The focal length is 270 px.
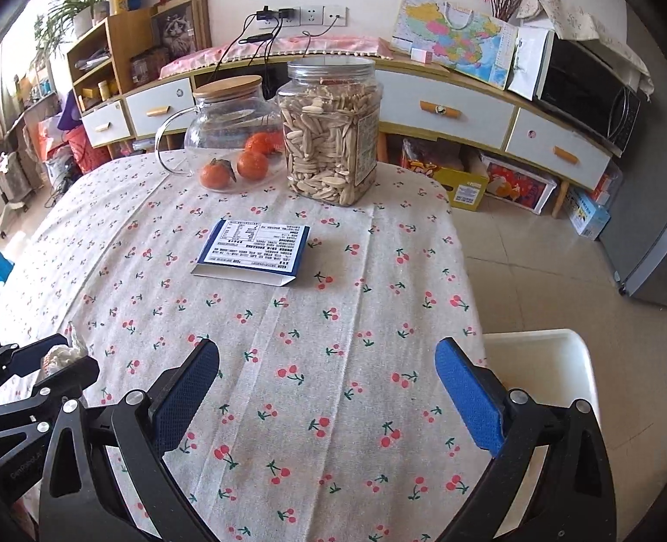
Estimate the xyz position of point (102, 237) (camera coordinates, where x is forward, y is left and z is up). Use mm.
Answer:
(248, 300, 42)

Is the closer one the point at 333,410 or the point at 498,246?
the point at 333,410

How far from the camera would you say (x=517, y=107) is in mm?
538

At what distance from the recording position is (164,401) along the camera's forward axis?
63 mm

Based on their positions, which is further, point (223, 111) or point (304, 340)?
point (223, 111)

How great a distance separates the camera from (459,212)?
77.2cm

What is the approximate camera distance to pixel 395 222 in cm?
26.5

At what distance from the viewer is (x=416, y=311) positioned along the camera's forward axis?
0.207m

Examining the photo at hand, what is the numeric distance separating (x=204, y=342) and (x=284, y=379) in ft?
0.285

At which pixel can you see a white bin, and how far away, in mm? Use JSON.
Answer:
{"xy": [545, 366], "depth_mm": 277}

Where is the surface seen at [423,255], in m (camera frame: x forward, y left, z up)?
(0.247, -0.087, 0.015)

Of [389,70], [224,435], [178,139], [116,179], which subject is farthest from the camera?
[178,139]

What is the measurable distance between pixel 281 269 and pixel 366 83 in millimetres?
186

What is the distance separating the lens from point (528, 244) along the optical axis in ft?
2.318

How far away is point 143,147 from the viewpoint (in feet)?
2.771

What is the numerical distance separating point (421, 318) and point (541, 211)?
1.031 meters

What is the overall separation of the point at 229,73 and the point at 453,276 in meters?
0.908

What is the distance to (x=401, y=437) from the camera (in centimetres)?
14.6
